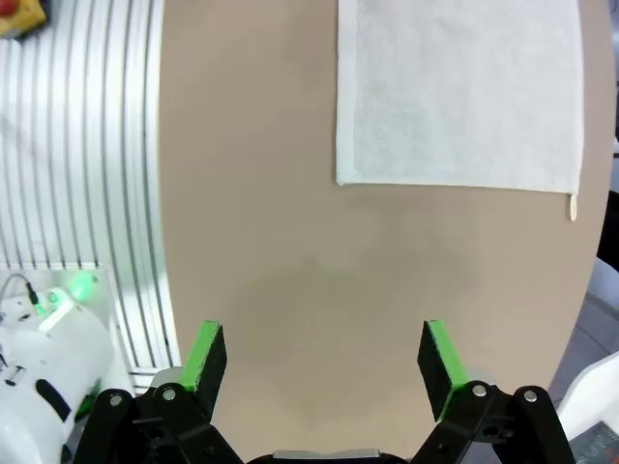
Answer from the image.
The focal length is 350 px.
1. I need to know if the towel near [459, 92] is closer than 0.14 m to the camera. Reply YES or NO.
NO.
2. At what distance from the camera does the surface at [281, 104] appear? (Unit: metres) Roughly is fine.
0.29
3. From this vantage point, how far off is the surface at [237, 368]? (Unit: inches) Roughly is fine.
14
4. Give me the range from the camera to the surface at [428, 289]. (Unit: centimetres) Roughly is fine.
37
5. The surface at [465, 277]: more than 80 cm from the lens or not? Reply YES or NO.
NO.
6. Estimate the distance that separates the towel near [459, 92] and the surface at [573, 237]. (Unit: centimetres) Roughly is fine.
27
